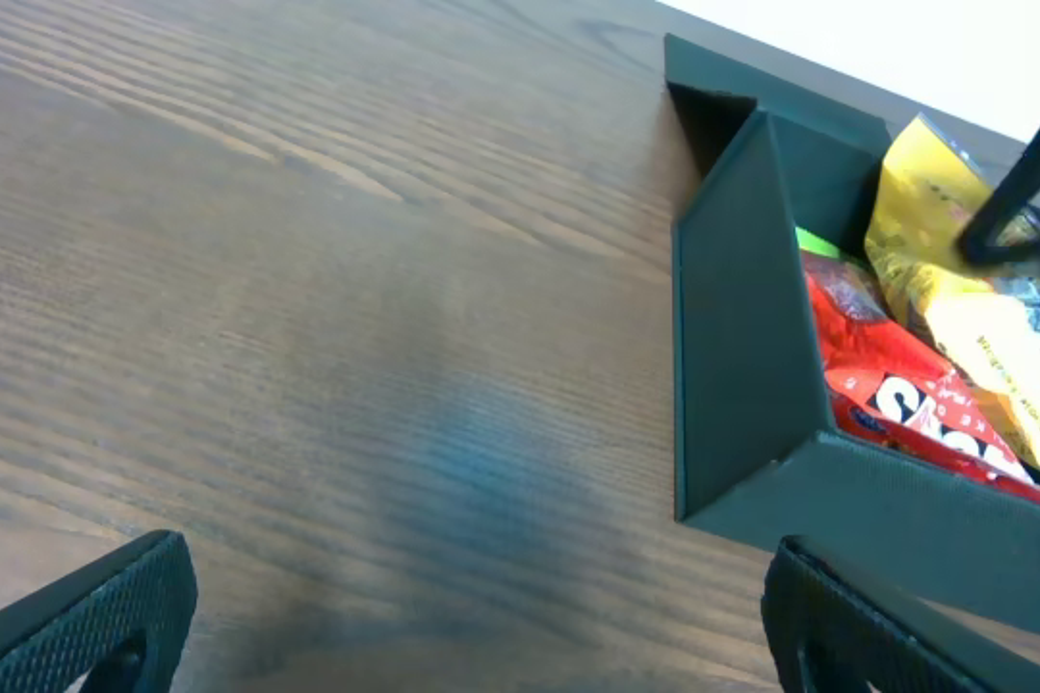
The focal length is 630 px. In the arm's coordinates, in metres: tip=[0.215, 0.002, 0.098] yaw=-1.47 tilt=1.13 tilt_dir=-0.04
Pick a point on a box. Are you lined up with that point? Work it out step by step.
Box: at (780, 478)
Spot straight below the gripper: (363, 686)
Error right in the picture ≈ 0.120 m
Error up in the picture ≈ 0.058 m
Picture right, in the arm's axes = (cos(yaw), sin(yaw)) = (cos(-1.47), sin(-1.47)) = (0.101, -0.995)
Picture up, in the arm's axes = (-sin(yaw), cos(yaw)) = (0.995, 0.101)
Move = error right * picture right + error up * picture up = 0.120 * (0.101, -0.995) + 0.058 * (0.995, 0.101) = (0.070, -0.114) m
New position = tip + move = (0.215, 0.002) + (0.070, -0.114) = (0.285, -0.112) m
Distance to move = sqrt(0.070^2 + (-0.114)^2) = 0.134 m
Lined up (within 0.02 m)? 0.134 >= 0.02, so no
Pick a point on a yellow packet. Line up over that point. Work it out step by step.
Yellow packet: at (981, 316)
Spot straight below the gripper: (363, 686)
Error right in the picture ≈ 0.235 m
Error up in the picture ≈ 0.141 m
Picture right, in the arm's axes = (cos(yaw), sin(yaw)) = (cos(-1.47), sin(-1.47)) = (0.101, -0.995)
Picture up, in the arm's axes = (-sin(yaw), cos(yaw)) = (0.995, 0.101)
Move = error right * picture right + error up * picture up = 0.235 * (0.101, -0.995) + 0.141 * (0.995, 0.101) = (0.164, -0.220) m
New position = tip + move = (0.215, 0.002) + (0.164, -0.220) = (0.379, -0.218) m
Distance to move = sqrt(0.164^2 + (-0.220)^2) = 0.274 m
Lined up before moving (within 0.02 m)? 0.274 >= 0.02, so no
